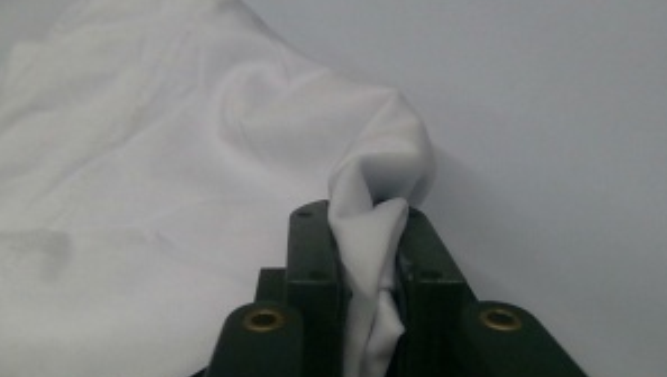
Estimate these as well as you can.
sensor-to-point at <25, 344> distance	12.0 cm.
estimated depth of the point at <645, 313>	11.5 cm.
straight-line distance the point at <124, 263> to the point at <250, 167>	4.7 cm.
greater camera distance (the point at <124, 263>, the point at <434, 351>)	The point at <124, 263>.
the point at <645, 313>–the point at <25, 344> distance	15.2 cm.
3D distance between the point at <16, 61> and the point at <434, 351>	21.8 cm.
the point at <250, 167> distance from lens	15.3 cm.
